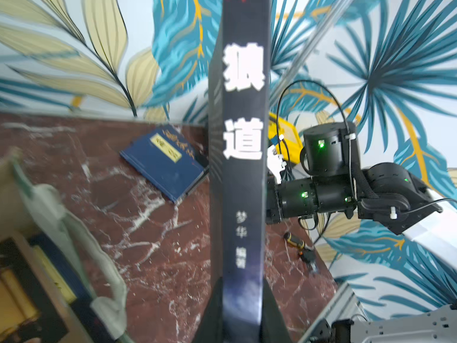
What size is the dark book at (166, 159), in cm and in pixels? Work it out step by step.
Real size ≈ 19.9 cm
Edges: (141, 136), (196, 185)
Apparent size = √((196 − 141)² + (185 − 136)²) = 74 px
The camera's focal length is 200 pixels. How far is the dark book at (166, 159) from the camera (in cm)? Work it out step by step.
Depth = focal length × real size ÷ apparent size = 200 × 19.9 ÷ 74 = 53.8 cm
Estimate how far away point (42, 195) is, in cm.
19.9
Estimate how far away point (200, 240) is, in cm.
51.9
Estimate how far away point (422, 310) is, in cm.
59.5
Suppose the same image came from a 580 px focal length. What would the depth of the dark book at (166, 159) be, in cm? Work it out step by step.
Depth = focal length × real size ÷ apparent size = 580 × 19.9 ÷ 74 = 156.0 cm
